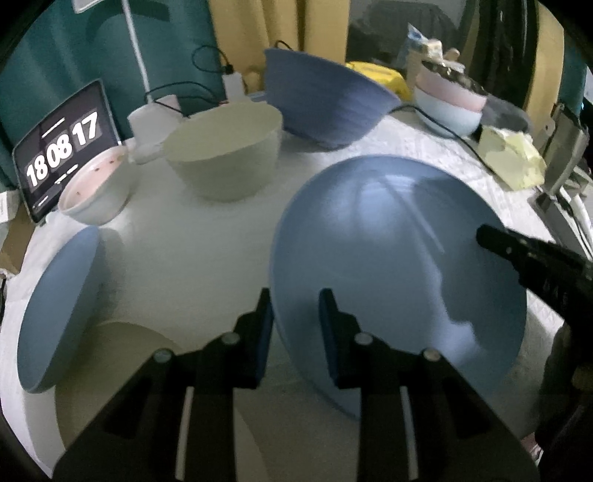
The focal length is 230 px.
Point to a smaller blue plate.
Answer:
[55,312]

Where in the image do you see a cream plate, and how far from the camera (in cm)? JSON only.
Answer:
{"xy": [122, 371], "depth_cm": 11.2}

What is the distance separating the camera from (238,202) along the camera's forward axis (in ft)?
0.706

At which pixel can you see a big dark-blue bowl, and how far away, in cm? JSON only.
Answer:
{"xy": [326, 100], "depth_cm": 17.7}

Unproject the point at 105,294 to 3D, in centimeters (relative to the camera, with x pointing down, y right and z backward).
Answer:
(5.3, -18.3, -15.8)

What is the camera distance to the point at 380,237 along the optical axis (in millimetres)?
163

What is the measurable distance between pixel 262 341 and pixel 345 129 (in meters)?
0.208

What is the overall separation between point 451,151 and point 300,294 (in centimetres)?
30.2

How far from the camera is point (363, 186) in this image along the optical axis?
17.3cm

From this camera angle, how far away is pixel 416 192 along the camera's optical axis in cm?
17.5

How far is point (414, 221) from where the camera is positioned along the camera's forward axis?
168mm

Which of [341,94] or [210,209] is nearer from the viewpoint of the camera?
[341,94]

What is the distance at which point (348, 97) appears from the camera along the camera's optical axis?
17.1 centimetres

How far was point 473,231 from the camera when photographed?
0.153m

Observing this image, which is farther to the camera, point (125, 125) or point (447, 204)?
point (125, 125)

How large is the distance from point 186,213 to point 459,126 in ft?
1.230

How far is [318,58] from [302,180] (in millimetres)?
123

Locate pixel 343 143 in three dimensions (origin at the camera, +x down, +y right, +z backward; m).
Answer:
(-0.107, 0.054, -0.235)

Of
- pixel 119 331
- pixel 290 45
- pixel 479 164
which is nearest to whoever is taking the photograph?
pixel 119 331

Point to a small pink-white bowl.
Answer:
(96,189)

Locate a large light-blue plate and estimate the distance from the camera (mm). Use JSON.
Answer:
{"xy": [393, 260], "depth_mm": 155}

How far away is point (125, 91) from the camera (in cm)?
25.2

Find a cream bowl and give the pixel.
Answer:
[222, 152]
